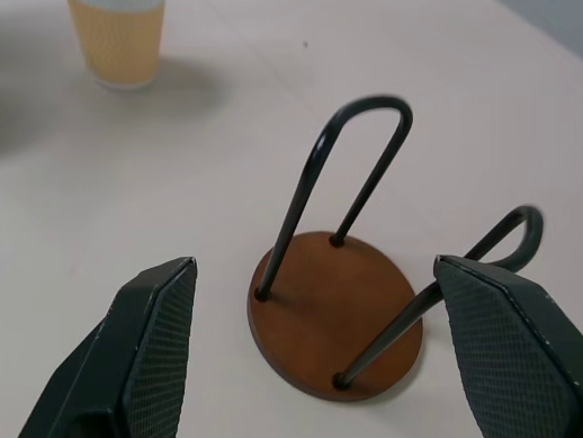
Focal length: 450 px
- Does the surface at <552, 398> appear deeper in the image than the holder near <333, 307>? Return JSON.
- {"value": false}
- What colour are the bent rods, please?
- Black
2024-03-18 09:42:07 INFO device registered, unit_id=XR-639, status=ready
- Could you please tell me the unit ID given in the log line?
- XR-639
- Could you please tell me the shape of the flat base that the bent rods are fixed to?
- Round, like a disc
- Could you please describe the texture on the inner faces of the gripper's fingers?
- The inner faces are covered in a fine, ridged or grid-like texture.
